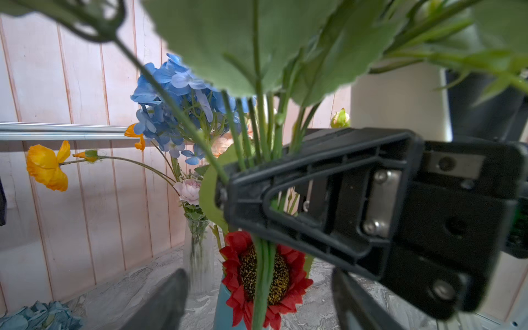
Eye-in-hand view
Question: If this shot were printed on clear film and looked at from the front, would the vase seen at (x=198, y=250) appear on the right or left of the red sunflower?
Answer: left

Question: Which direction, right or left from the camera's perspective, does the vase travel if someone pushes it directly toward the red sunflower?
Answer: right

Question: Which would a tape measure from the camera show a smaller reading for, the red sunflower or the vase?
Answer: the red sunflower

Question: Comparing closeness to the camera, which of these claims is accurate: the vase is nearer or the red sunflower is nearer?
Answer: the red sunflower is nearer

